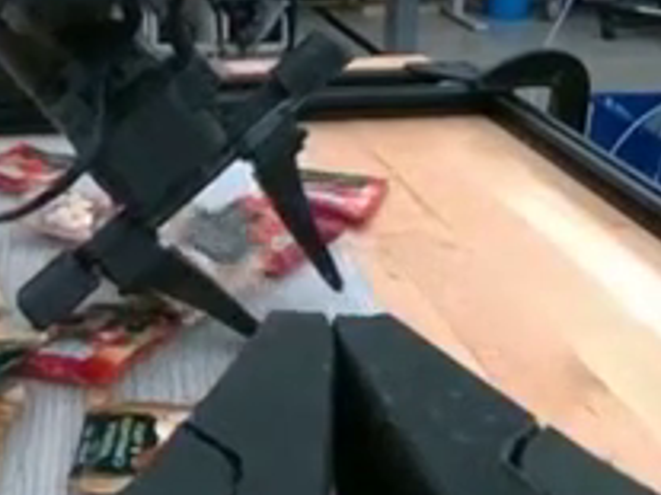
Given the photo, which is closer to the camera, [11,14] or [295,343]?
[295,343]

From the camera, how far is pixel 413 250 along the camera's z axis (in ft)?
1.932

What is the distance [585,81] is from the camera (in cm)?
83.4

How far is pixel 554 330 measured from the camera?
515 millimetres

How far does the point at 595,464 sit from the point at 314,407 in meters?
0.020

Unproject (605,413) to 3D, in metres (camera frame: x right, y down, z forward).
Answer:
(0.113, 0.068, 0.452)

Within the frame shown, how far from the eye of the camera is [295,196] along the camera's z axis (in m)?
0.466

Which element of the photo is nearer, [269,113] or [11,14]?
[11,14]

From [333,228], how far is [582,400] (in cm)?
19.5

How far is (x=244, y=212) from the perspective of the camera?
1.881ft

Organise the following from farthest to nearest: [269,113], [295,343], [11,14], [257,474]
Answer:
[269,113]
[11,14]
[295,343]
[257,474]

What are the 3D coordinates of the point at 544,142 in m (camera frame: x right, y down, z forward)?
(0.150, -0.076, 0.749)

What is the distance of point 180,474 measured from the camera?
2.67 inches

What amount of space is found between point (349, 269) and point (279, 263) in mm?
44

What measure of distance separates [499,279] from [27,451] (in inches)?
10.74

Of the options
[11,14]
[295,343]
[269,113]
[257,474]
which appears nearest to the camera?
[257,474]

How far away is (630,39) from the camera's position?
3.965 metres

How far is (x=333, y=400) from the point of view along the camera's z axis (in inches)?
3.30

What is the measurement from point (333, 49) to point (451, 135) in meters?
0.333

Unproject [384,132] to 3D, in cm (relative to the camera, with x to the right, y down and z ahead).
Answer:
(3.9, -8.7, 77.9)

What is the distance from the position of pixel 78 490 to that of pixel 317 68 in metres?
0.205

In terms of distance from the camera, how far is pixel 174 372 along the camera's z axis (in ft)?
1.478

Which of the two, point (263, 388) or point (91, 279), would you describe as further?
point (91, 279)
